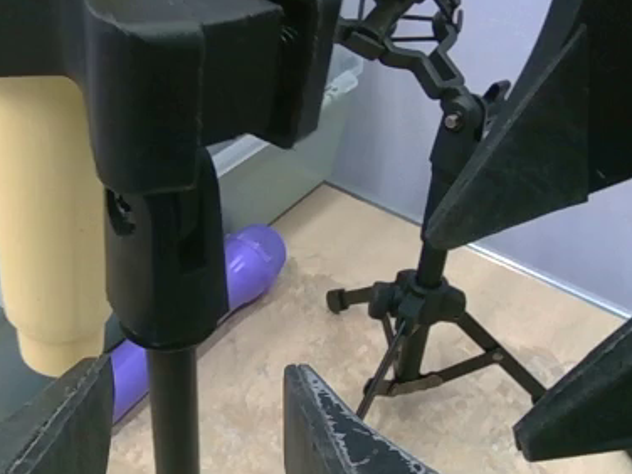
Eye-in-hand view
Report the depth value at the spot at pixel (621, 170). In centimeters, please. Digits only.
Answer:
25.8
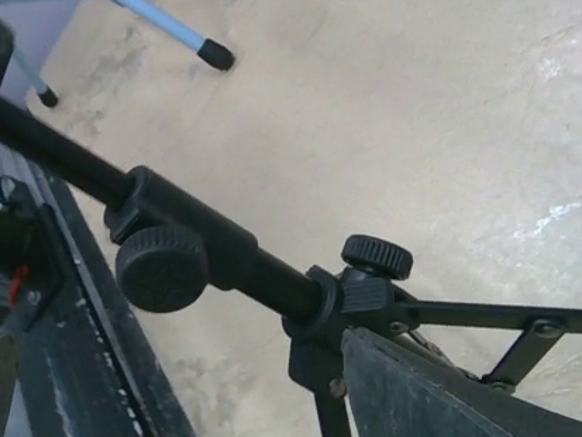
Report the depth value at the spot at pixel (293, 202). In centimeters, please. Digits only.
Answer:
40.9
